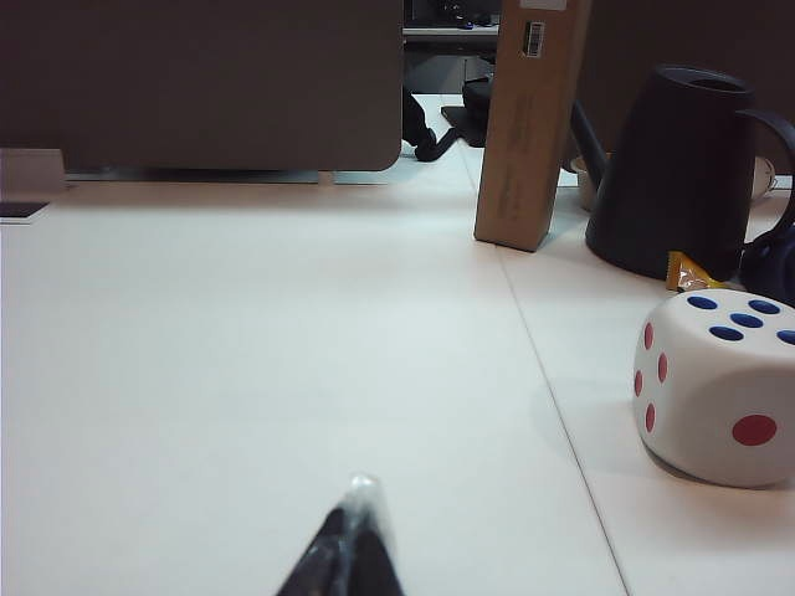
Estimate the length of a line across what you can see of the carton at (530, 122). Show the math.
Actual span ≈ 7.2 cm
Edges: (490, 117), (568, 127)
Span in pixels = sqrt((568 - 490)^2 + (127 - 117)^2) = 79 px
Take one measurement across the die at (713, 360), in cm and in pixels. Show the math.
Actual span ≈ 10.7 cm
Edges: (713, 288), (713, 483)
Span in pixels = 483 - 288 = 195 px
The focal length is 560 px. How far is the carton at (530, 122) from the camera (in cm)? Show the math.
Depth = focal length * actual span / span in pixels = 560 * 7.2 / 79 = 51.0 cm
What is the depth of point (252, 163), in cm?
72.5
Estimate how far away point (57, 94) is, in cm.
68.0
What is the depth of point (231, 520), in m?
0.279
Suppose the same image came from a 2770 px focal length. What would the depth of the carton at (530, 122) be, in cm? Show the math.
Depth = focal length * actual span / span in pixels = 2770 * 7.2 / 79 = 252.5 cm
